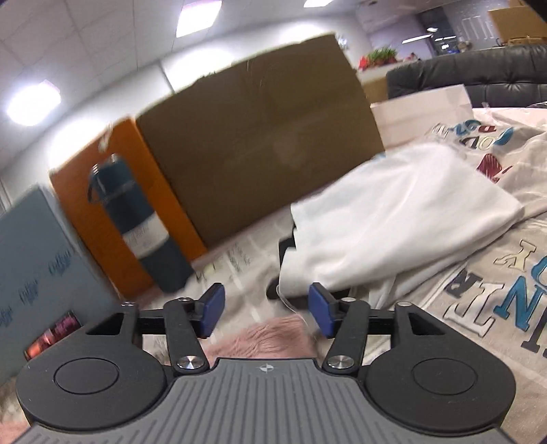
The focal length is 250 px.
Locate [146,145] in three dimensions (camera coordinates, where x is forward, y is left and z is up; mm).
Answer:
(381, 201, 138)

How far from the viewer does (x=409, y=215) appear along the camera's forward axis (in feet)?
0.629

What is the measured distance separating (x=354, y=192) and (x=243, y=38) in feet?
14.601

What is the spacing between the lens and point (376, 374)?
5.0 centimetres

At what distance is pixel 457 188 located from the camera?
0.615ft

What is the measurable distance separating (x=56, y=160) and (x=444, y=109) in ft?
14.213

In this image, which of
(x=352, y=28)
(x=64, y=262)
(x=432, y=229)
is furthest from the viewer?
(x=352, y=28)

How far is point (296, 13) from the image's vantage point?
3322mm

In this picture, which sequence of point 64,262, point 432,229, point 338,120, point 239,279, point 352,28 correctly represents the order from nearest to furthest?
1. point 432,229
2. point 239,279
3. point 64,262
4. point 338,120
5. point 352,28

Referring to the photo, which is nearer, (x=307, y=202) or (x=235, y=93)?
(x=307, y=202)

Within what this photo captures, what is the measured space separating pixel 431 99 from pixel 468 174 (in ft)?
1.230

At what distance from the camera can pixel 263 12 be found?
2.962 metres

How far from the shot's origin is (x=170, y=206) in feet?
1.346

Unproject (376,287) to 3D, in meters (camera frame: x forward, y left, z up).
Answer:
(0.176, -0.083, -0.046)

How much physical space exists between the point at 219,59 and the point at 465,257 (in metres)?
4.309

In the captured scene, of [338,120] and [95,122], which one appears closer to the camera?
[338,120]

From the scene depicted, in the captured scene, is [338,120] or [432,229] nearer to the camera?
[432,229]

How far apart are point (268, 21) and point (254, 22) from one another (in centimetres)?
34.1

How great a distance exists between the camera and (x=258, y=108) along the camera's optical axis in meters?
0.408

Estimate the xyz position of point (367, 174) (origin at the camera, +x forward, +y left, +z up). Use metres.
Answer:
(0.310, -0.132, 0.069)

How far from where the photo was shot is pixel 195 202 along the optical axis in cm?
43.1

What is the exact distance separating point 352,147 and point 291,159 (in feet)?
0.424

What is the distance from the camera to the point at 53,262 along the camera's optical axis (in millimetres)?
310
